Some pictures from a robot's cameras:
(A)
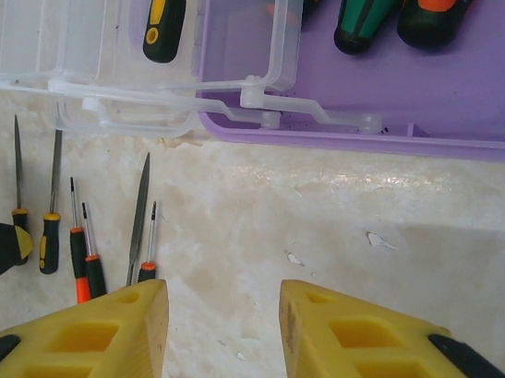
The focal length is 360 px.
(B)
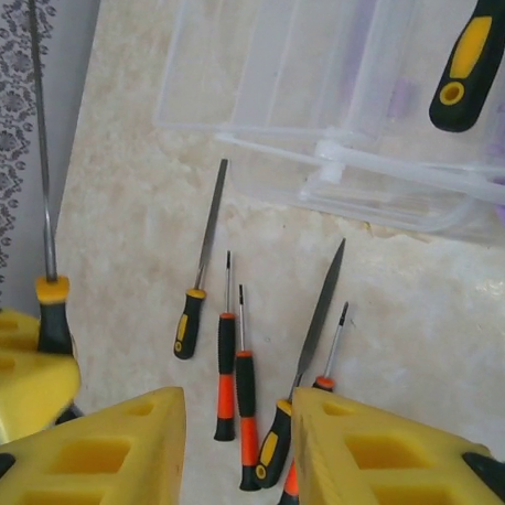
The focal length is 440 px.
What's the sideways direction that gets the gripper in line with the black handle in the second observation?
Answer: right
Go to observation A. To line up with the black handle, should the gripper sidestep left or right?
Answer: left
